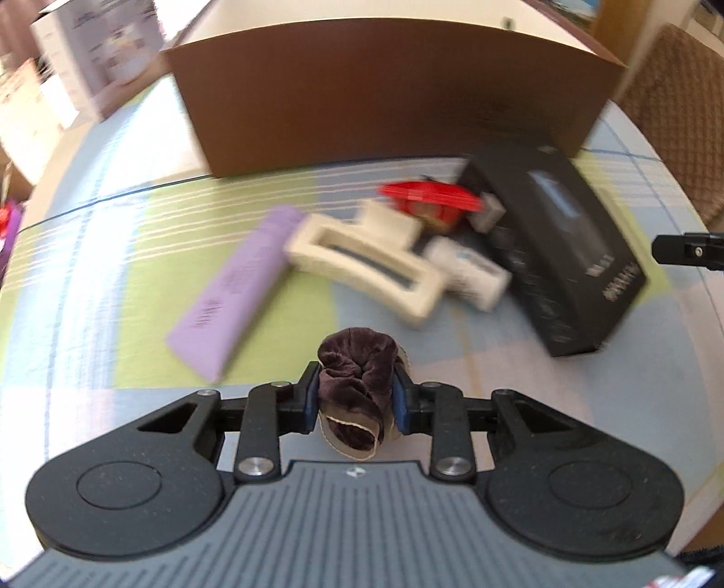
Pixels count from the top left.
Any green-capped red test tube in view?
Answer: no
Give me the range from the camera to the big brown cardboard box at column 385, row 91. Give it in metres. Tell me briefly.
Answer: About 0.194m from the camera.
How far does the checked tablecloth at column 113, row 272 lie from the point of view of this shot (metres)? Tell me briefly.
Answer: About 0.209m.
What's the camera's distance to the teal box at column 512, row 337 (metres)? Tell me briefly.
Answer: The camera can't see the teal box from here.
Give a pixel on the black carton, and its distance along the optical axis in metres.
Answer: column 561, row 253, 0.155m
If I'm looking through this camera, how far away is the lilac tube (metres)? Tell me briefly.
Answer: The depth is 0.181m.
